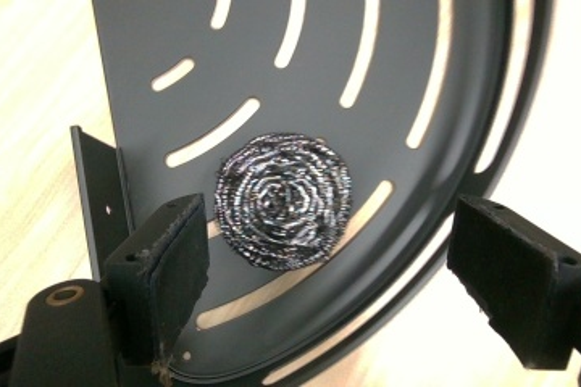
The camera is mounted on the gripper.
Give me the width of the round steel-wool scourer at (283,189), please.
Around 5.5 cm across.
